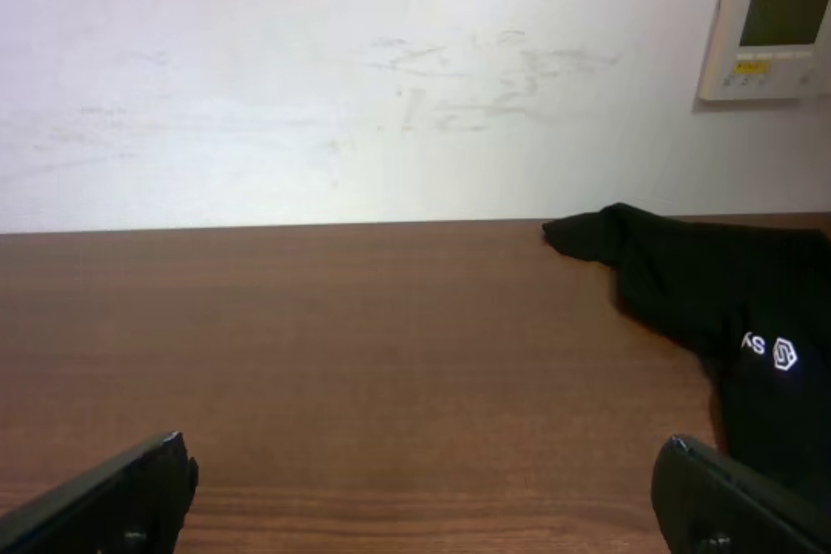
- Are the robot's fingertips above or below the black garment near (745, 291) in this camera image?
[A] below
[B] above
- [A] below
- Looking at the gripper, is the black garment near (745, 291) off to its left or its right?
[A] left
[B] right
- [B] right
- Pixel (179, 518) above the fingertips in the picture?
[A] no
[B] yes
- [A] no
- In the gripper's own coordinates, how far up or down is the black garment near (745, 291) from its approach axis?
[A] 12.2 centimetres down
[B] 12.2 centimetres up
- [A] 12.2 centimetres down
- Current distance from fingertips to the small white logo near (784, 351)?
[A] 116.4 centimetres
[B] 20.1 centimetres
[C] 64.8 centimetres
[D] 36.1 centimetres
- [D] 36.1 centimetres
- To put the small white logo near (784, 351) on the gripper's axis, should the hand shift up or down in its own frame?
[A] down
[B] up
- [A] down
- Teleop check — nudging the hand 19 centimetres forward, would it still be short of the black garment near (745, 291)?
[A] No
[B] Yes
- [B] Yes
